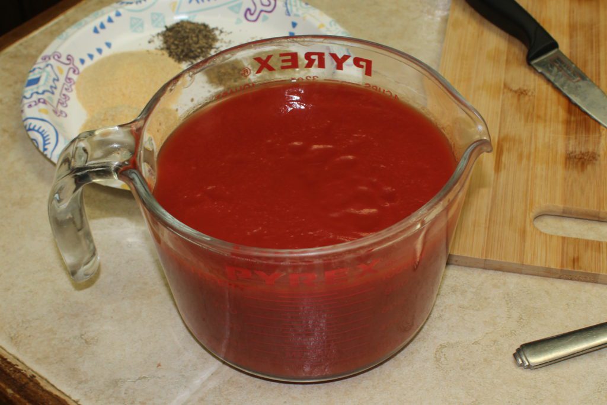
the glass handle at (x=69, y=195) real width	0.03 metres
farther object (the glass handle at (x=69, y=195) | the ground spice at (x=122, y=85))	The ground spice
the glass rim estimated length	0.16 metres
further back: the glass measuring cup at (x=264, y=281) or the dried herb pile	The dried herb pile
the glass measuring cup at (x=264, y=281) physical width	0.16 metres
